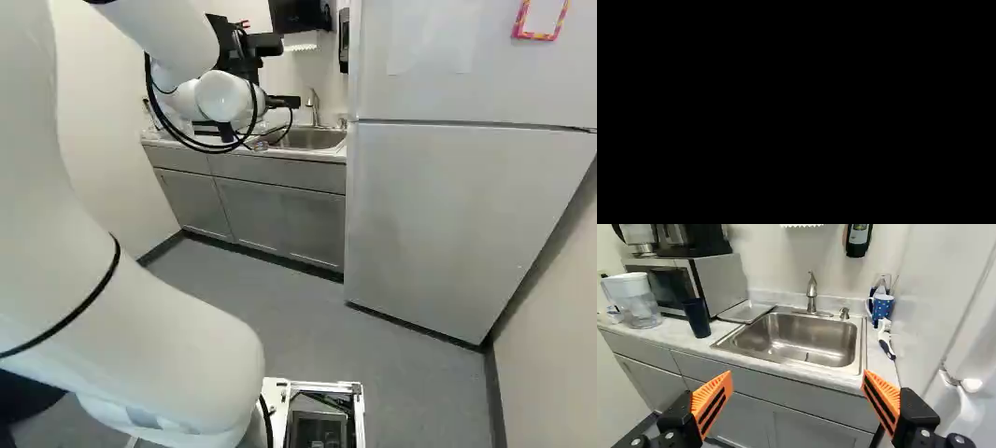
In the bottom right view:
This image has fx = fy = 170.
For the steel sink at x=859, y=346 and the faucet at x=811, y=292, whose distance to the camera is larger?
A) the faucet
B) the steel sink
A) the faucet
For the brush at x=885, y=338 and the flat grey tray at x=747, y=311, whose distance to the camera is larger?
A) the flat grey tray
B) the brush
A) the flat grey tray
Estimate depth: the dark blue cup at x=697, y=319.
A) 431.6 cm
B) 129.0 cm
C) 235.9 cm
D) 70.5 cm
D) 70.5 cm
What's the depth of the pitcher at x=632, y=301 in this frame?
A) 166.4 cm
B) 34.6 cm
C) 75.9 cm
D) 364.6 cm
C) 75.9 cm
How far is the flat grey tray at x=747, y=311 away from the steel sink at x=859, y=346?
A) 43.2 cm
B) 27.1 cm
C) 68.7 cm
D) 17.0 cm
C) 68.7 cm
